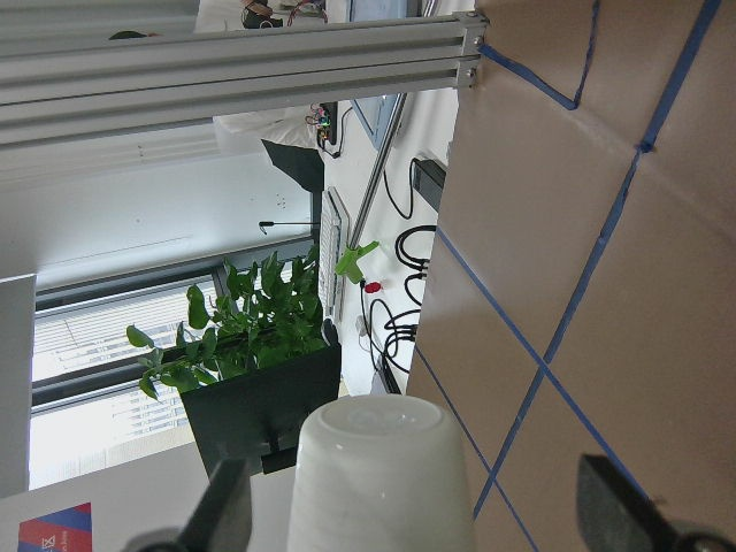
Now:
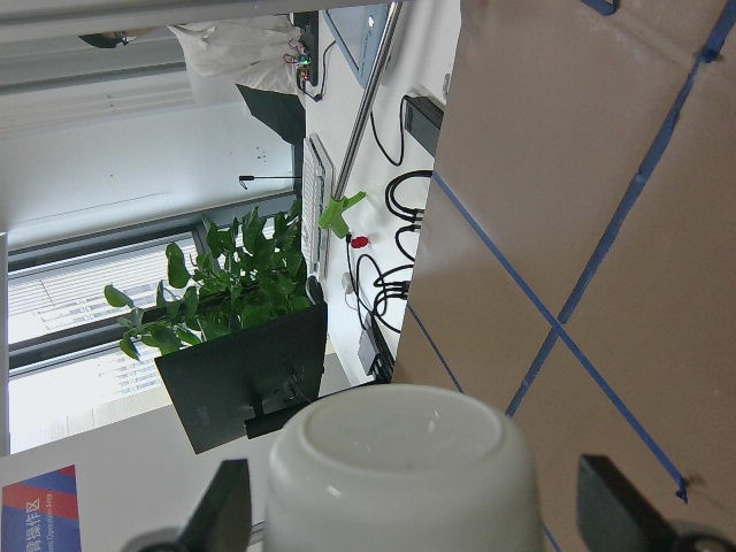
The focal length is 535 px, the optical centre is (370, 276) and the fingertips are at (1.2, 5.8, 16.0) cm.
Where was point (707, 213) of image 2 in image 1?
[653, 271]
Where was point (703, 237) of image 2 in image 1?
[652, 290]
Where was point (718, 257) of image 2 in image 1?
[664, 307]
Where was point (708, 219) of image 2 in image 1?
[655, 275]
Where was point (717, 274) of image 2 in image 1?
[664, 321]
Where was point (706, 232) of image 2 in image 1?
[654, 287]
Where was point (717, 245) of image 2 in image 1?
[662, 297]
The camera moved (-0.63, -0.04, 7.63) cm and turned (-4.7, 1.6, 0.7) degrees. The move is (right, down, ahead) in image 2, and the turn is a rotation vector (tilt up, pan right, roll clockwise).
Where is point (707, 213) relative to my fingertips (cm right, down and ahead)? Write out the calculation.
Same point in image 1: (653, 271)
Lens distortion: small
Without the rotation = (653, 271) rotated by (4.7, -1.6, -0.7) degrees = (635, 224)
Shift in x = 635 - 707 = -72 px
Pixels from centre = 635 - 370 = 265 px
Depth = (focal length · move right - pixels from centre · move ahead) / shift = (535 · (-0.63) - 265 · 7.63) / (-72) = (-337.05 - 2021.95) / (-72) = -2359 / (-72) = 32.8 cm
Right of the camera = (x - centre x) · depth / focal length = (707 - 370) · 32.8 / 535 = 20.7 cm
Down from the camera = (y - centre y) · depth / focal length = (213 - 276) · 32.8 / 535 = -3.9 cm
From the fingertips = (right, down, depth) - fingertips = (20.7, -3.9, 32.8) - (1.2, 5.8, 16.0) = (19.5, -9.7, 16.8) cm
If I closed now, would that point be between the fingertips? no
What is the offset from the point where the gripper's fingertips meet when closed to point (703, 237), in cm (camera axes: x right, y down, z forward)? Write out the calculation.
Same point in image 1: (652, 290)
Lens distortion: small
Without the rotation = (652, 290) rotated by (4.7, -1.6, -0.7) degrees = (633, 243)
Shift in x = 633 - 703 = -70 px
Pixels from centre = 633 - 370 = 263 px
Depth = (focal length · move right - pixels from centre · move ahead) / shift = (535 · (-0.63) - 263 · 7.63) / (-70) = (-337.05 - 2006.69) / (-70) = -2343.74 / (-70) = 33.5 cm
Right of the camera = (x - centre x) · depth / focal length = (703 - 370) · 33.5 / 535 = 20.9 cm
Down from the camera = (y - centre y) · depth / focal length = (237 - 276) · 33.5 / 535 = -2.4 cm
From the fingertips = (right, down, depth) - fingertips = (20.9, -2.4, 33.5) - (1.2, 5.8, 16.0) = (19.7, -8.2, 17.5) cm
If I closed now, would that point be between the fingertips? no
